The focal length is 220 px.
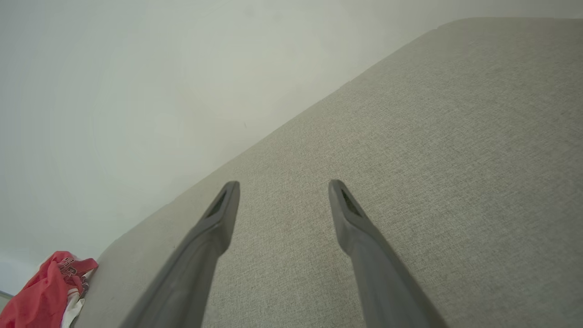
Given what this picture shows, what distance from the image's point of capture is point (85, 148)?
649 mm

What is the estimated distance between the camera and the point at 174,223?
0.405 m

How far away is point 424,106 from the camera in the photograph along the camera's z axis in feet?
0.813

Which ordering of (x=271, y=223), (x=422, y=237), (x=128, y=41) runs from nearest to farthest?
(x=422, y=237) < (x=271, y=223) < (x=128, y=41)

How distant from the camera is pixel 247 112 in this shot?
0.635 meters

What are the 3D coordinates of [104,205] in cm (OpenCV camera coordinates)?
(-66.4, 8.6, 76.9)

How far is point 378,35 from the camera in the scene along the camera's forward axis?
55.6 centimetres

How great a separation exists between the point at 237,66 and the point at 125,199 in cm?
59.6

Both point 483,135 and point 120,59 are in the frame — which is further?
point 120,59

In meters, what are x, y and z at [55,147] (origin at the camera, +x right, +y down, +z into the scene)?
(-0.713, -0.100, 0.639)

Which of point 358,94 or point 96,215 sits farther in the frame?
point 96,215

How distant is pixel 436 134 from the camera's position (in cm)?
21.3

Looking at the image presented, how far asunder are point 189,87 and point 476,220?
0.652 metres

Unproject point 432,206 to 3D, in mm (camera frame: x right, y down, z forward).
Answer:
(109, 20, 172)

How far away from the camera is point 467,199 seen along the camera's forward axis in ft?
0.528

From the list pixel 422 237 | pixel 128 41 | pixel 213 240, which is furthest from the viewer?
pixel 128 41

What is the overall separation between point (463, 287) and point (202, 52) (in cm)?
65.0

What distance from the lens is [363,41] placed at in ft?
1.838

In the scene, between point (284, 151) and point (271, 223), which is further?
point (284, 151)

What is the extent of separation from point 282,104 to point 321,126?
1.057ft

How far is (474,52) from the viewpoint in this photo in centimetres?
27.2

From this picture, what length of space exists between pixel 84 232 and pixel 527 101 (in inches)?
48.32

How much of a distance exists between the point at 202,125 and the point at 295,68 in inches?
12.16
